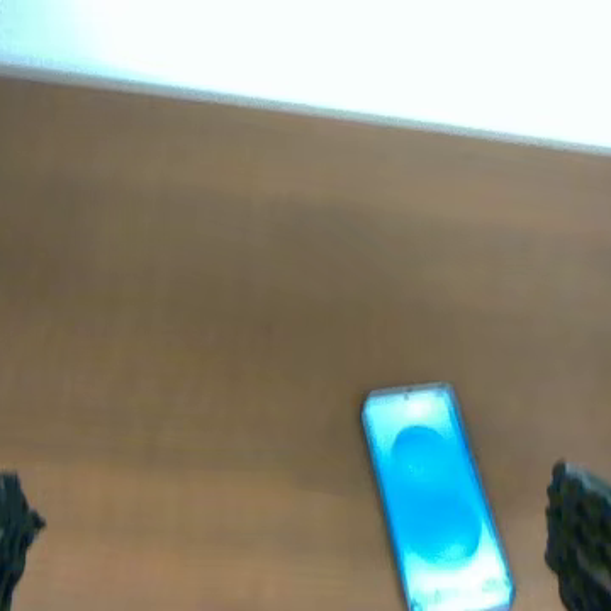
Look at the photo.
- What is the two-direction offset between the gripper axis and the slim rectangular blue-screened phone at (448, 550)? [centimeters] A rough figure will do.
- Right 11 cm, down 25 cm
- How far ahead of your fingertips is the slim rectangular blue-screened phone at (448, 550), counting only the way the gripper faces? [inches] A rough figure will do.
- Roughly 8 in
